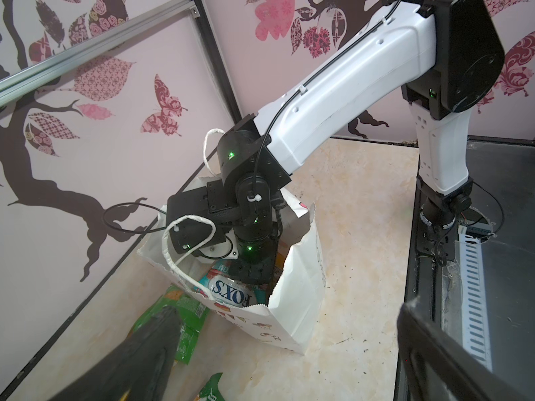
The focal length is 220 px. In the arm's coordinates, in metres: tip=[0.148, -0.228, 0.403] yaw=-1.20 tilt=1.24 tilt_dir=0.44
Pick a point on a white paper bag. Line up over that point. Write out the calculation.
White paper bag: pixel (280, 323)
Where the gripper would land: (335, 395)
Error right in the picture ≈ -0.043 m
Error up in the picture ≈ 0.048 m
Picture right, in the arm's axes = (cos(yaw), sin(yaw)) = (cos(-1.20), sin(-1.20)) = (0.362, -0.932)
Picture up, in the arm's axes = (-sin(yaw), cos(yaw)) = (0.932, 0.362)
Move = error right × picture right + error up × picture up = -0.043 × (0.362, -0.932) + 0.048 × (0.932, 0.362) = (0.029, 0.057) m
Goal = tip + move = (0.148, -0.228) + (0.029, 0.057) = (0.177, -0.171) m
Length of the move = √(0.029² + 0.057²) = 0.064 m
Lined up before the move (within 0.02 m)? 0.064 ≥ 0.02, so no
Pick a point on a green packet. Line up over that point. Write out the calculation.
Green packet: pixel (193, 312)
Where the gripper would land: (335, 395)
Error right in the picture ≈ -0.264 m
Error up in the picture ≈ 0.125 m
Picture right, in the arm's axes = (cos(yaw), sin(yaw)) = (cos(-1.20), sin(-1.20)) = (0.362, -0.932)
Picture up, in the arm's axes = (-sin(yaw), cos(yaw)) = (0.932, 0.362)
Move = error right × picture right + error up × picture up = -0.264 × (0.362, -0.932) + 0.125 × (0.932, 0.362) = (0.021, 0.291) m
Goal = tip + move = (0.148, -0.228) + (0.021, 0.291) = (0.169, 0.063) m
Length of the move = √(0.021² + 0.291²) = 0.292 m
Lined up before the move (within 0.02 m)? 0.292 ≥ 0.02, so no
